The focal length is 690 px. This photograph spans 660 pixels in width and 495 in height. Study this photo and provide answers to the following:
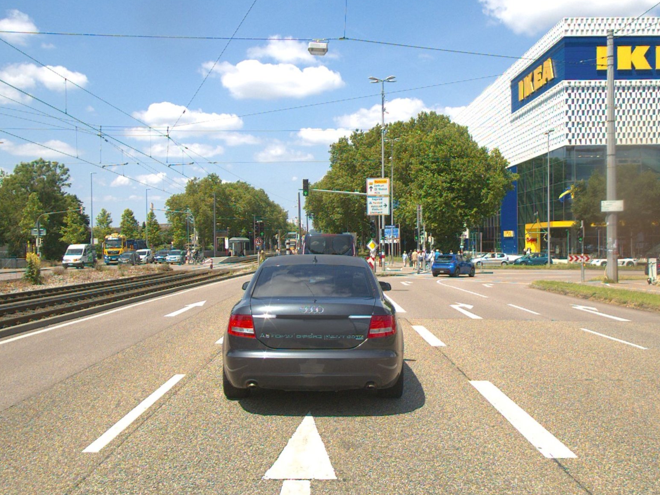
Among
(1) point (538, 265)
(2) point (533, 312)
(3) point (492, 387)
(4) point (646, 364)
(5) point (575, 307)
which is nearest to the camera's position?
(3) point (492, 387)

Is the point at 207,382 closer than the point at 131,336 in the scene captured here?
Yes

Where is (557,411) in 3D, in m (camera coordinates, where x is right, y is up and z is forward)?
(2.16, -1.49, 6.53)

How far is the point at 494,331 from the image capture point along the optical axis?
13.0m

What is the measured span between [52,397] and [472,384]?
447cm

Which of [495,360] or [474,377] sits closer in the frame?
[474,377]

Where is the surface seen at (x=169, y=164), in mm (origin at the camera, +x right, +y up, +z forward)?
(-7674, 3765, 33288)

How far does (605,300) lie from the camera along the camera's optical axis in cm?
2169

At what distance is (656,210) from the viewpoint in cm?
7698

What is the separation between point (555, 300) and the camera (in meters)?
21.9

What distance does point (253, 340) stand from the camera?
623 cm

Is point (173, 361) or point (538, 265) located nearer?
point (173, 361)

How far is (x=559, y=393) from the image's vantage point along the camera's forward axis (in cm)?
741

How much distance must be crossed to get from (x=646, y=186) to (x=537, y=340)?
7389cm

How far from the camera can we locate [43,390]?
7533 millimetres

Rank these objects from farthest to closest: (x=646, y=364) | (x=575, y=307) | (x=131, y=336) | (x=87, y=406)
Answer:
(x=575, y=307) → (x=131, y=336) → (x=646, y=364) → (x=87, y=406)

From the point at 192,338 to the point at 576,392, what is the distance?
665 centimetres

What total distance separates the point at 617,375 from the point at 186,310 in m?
11.5

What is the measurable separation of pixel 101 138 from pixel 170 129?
10.5 feet

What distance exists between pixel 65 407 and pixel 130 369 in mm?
2132

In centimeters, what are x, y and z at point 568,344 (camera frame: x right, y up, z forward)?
(393, -152, 1134)

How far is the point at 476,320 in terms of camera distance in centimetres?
1523

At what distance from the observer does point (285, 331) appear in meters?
6.06
